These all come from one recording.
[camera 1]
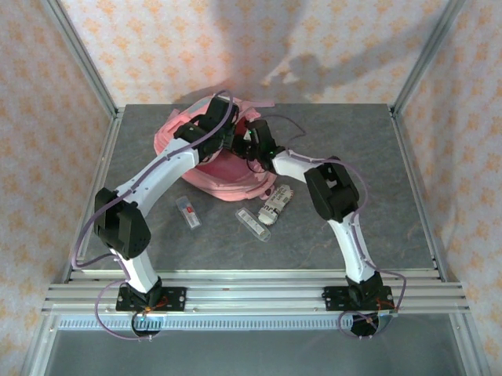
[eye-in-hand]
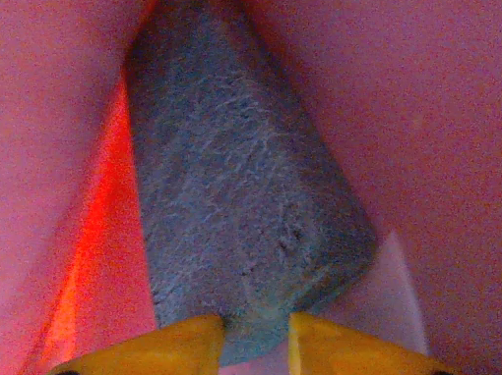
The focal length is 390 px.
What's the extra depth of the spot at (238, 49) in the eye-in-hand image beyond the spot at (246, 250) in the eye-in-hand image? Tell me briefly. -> Around 2.1 centimeters deeper.
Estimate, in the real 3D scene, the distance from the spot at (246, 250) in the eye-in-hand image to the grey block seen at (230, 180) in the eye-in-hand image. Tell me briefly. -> 2.0 centimeters
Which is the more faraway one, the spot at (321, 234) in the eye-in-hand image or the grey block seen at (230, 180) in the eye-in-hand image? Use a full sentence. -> The grey block seen at (230, 180) in the eye-in-hand image sits farther back.
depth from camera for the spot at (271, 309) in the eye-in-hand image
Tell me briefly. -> Its depth is about 8.9 centimeters.
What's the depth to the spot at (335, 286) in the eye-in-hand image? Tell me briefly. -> It's roughly 9.3 centimeters from the lens.
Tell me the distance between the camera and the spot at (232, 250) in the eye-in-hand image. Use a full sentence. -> The spot at (232, 250) in the eye-in-hand image sits about 9.6 centimeters away.
